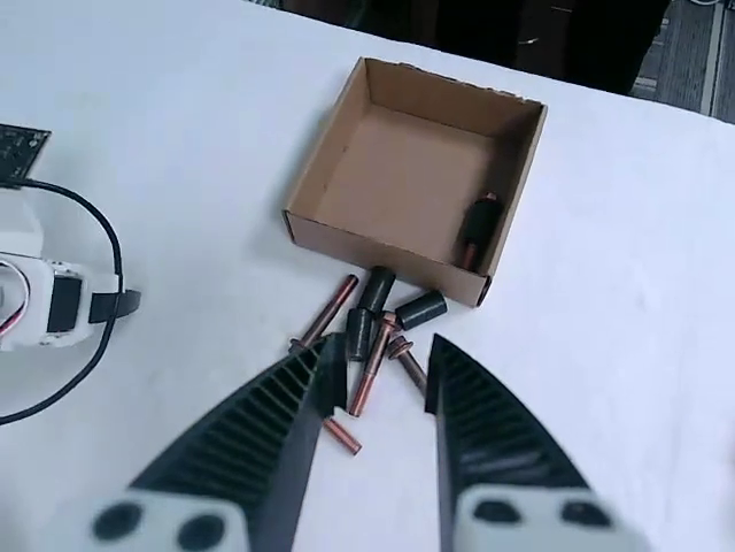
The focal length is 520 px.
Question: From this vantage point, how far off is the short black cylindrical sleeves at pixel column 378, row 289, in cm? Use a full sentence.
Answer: Relative to the camera, the short black cylindrical sleeves at pixel column 378, row 289 sits at a depth of 36.7 cm.

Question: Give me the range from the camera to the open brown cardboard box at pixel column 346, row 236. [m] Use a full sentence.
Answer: The camera is separated from the open brown cardboard box at pixel column 346, row 236 by 0.351 m.

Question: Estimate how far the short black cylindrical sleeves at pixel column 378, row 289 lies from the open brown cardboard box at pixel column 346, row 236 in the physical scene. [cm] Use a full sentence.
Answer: A string stretched from the open brown cardboard box at pixel column 346, row 236 to the short black cylindrical sleeves at pixel column 378, row 289 would measure 4.6 cm.

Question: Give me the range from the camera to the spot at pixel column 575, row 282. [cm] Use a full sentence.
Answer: The spot at pixel column 575, row 282 has a depth from the camera of 37.9 cm.

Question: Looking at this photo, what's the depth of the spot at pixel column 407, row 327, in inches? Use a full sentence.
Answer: In camera coordinates, the spot at pixel column 407, row 327 has a depth of 14.1 in.

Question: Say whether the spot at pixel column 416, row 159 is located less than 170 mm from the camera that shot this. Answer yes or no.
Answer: No

